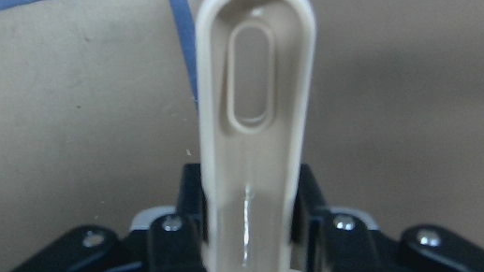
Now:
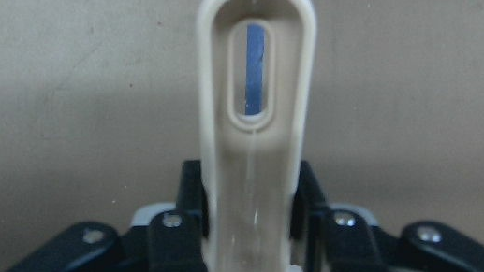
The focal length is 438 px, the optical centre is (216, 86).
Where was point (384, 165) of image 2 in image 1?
[359, 128]
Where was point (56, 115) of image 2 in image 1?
[22, 149]
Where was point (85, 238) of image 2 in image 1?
on the gripper
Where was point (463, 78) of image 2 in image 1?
[435, 11]
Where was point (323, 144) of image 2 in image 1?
hidden
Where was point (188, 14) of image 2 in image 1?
[111, 22]
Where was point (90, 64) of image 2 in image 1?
[36, 96]
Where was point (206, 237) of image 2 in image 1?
moved
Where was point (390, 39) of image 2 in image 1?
out of view
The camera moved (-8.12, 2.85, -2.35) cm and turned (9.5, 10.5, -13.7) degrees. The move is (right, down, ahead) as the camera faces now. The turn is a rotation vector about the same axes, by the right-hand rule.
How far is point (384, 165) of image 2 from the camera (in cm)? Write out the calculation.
Same point in image 1: (359, 128)
Lens distortion: small
Corrected for the turn = (359, 128) rotated by (-9.5, -10.5, 13.7) degrees = (256, 223)
Disparity in x = 256 - 384 = -128 px
Pixels from centre = 256 - 216 = 40 px
Depth = (focal length * move right - pixels from centre * move ahead) / disparity = (438 * (-8.12) - 40 * (-2.35)) / (-128) = (-3556.56 - (-94)) / (-128) = -3462.56 / (-128) = 27.1 cm
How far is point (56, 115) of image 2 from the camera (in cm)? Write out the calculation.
Same point in image 1: (22, 149)
Lens distortion: small
Corrected for the turn = (22, 149) rotated by (-9.5, -10.5, 13.7) degrees = (-112, 170)
Disparity in x = -112 - 56 = -168 px
Pixels from centre = -112 - 216 = -328 px
Depth = (focal length * move right - pixels from centre * move ahead) / disparity = (438 * (-8.12) - (-328) * (-2.35)) / (-168) = (-3556.56 - 770.8) / (-168) = -4327.36 / (-168) = 25.8 cm
